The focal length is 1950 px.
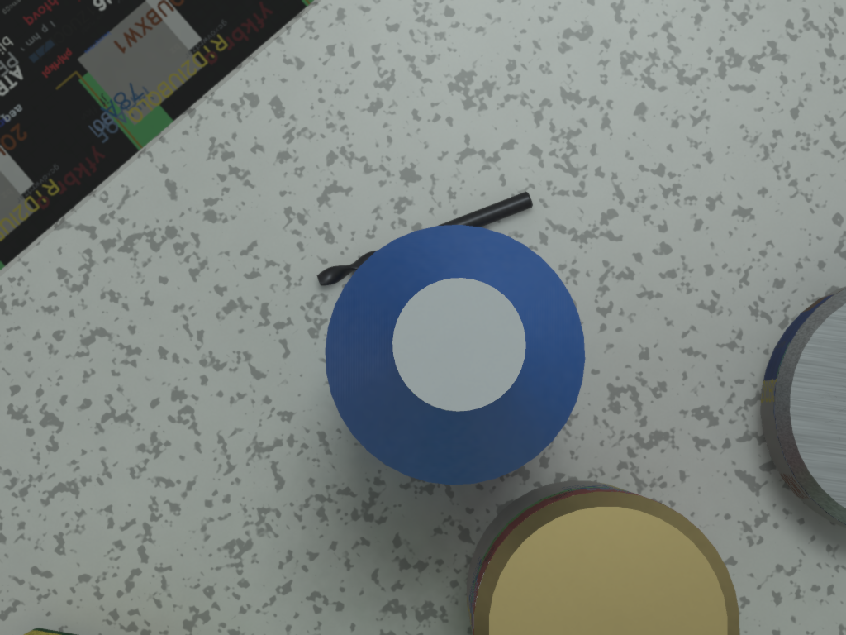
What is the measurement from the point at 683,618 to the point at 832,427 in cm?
10.8

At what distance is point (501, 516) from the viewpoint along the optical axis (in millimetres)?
626

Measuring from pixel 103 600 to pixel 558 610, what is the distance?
18.1cm

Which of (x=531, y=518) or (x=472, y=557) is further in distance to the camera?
(x=472, y=557)

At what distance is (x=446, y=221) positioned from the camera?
0.656 metres

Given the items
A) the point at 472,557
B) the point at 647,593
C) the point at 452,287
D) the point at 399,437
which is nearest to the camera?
the point at 452,287

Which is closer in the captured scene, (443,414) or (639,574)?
(443,414)

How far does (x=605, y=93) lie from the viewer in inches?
25.91

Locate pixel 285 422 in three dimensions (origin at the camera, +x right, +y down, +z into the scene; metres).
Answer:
(-0.046, 0.035, 0.652)

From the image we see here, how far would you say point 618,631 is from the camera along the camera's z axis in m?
0.539

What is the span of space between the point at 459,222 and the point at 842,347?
0.430 ft

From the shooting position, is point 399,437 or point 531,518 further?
point 531,518

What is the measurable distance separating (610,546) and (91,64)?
1.137m

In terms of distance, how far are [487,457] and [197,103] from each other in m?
0.220

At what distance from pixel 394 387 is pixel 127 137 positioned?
1159 millimetres

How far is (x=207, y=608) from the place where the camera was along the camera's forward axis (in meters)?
0.649

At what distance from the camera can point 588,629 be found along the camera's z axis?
1.769 ft

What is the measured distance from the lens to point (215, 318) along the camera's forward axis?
0.654m

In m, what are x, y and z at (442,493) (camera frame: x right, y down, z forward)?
(0.006, 0.058, 0.651)

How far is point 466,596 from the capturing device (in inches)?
25.56

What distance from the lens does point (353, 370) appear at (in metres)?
0.489

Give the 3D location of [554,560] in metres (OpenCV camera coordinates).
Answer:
(0.036, 0.067, 0.540)

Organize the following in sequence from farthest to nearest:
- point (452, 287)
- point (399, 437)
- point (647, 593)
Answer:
1. point (647, 593)
2. point (399, 437)
3. point (452, 287)
